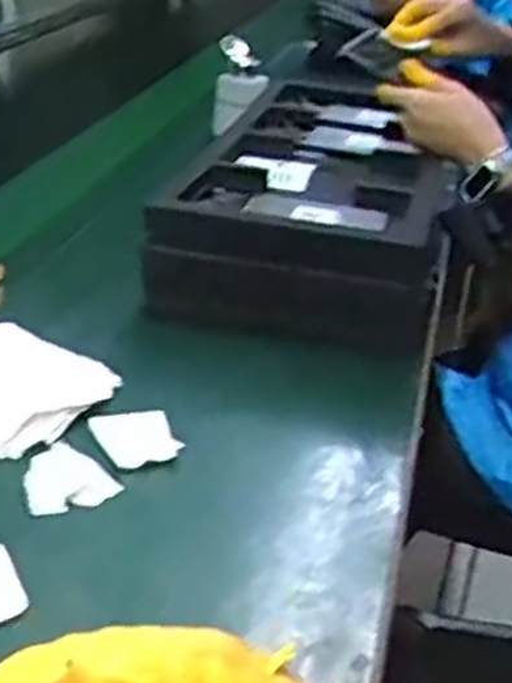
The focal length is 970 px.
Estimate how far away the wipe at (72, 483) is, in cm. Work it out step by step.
Edges: (23, 486), (122, 486)
Actual span: about 6.1 cm
Span in pixels = 122 - 23 = 99 px
Distance = focal length * actual span / span in pixels = 970 * 6.1 / 99 = 59.8 cm
